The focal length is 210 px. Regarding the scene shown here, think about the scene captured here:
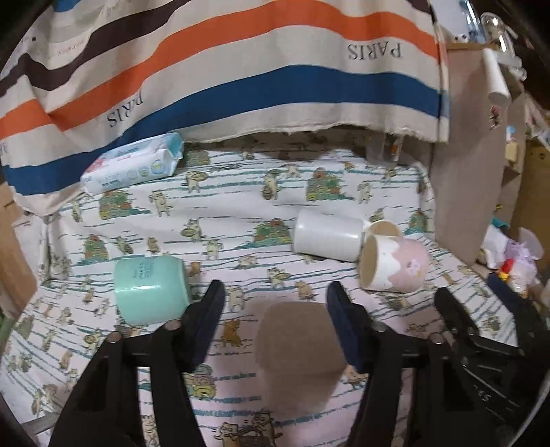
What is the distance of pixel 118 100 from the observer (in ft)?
0.935

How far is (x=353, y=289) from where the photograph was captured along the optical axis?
0.303 m

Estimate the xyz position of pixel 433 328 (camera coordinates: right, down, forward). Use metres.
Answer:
(0.231, 0.142, 0.214)

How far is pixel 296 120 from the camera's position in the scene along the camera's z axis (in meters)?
0.295

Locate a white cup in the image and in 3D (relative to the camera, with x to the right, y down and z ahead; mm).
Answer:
(327, 237), at (87, 13, 337)

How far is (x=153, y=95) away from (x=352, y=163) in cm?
41.9

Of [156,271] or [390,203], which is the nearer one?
[156,271]

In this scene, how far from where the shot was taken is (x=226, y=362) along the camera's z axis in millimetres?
203

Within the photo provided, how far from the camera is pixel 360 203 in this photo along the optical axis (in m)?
0.420

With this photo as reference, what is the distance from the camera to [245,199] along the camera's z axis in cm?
36.4

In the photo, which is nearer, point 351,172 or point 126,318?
point 126,318

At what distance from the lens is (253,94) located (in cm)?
30.9

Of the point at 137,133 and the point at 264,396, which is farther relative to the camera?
the point at 137,133

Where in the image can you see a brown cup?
[298,351]

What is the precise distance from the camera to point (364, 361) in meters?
0.061

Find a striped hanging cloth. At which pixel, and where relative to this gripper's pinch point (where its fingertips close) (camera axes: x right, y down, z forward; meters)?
(241, 69), offset (-0.055, -0.307, 0.149)

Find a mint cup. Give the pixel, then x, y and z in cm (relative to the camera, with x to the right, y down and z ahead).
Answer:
(151, 291), at (-14.0, 7.0, 20.6)

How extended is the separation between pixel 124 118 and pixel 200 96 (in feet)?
0.620

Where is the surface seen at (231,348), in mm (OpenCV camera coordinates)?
(-50, 141, 220)

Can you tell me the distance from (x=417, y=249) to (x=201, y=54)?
471 mm

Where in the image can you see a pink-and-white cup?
(395, 266)

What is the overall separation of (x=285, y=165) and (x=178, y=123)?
0.225 meters
